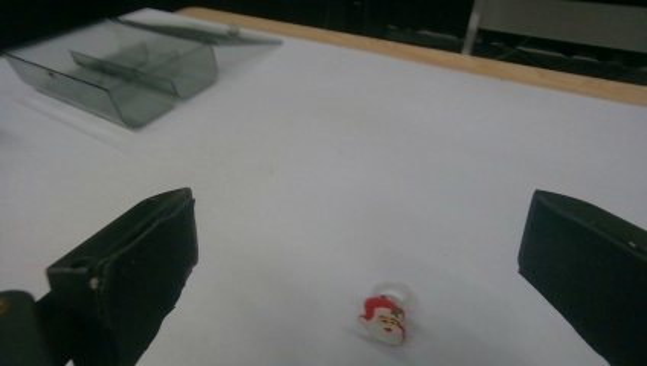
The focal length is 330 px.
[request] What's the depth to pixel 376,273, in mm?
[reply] 196 mm.
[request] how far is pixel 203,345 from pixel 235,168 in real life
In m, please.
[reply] 0.138 m.
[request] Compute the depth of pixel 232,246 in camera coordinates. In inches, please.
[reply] 8.4 in.
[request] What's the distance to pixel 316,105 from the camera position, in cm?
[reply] 33.5 cm.
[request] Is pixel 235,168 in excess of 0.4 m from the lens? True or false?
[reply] False.
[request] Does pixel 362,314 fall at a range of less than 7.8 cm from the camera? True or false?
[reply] False.
